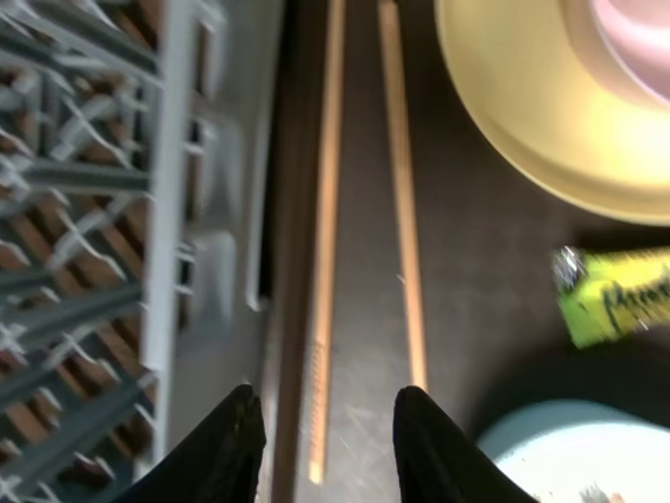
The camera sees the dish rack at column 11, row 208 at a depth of 23 centimeters.
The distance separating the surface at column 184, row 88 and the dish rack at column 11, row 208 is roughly 16 centimeters.
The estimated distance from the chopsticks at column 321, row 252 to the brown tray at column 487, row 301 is 8 centimeters.
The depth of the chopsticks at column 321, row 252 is 22 centimeters.
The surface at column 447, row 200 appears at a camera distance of 21 centimeters.
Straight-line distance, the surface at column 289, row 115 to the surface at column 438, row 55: 7 centimeters.
